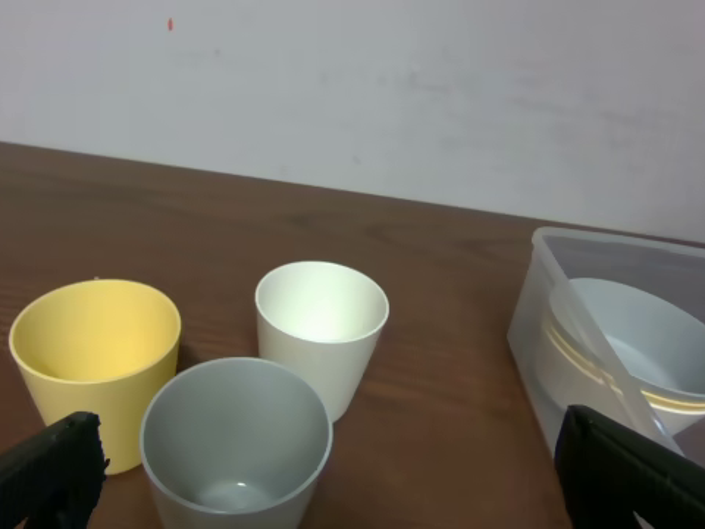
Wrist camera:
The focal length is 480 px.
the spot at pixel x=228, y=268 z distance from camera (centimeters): 42.8
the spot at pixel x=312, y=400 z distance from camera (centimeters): 21.4
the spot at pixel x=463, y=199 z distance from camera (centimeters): 62.2
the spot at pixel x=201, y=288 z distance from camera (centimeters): 39.7
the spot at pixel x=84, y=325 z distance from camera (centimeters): 25.4
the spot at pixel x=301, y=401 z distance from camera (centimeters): 21.9
